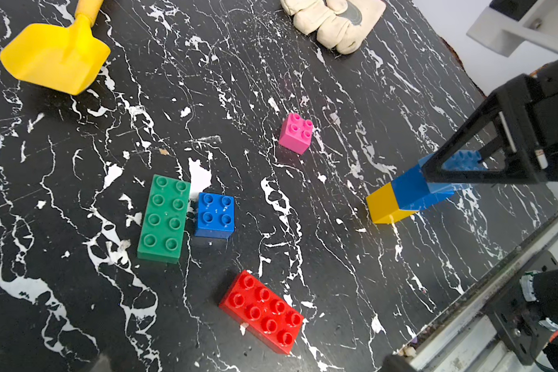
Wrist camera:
If you packed items into a bag while scanning the picture left to right, would the spoon at (56, 56) go in after the long green brick at (164, 219)?
1) yes
2) no
Answer: 2)
Would pushing the long green brick at (164, 219) toward the spoon at (56, 56) send it rightward in this image?
1) no
2) yes
Answer: 1)
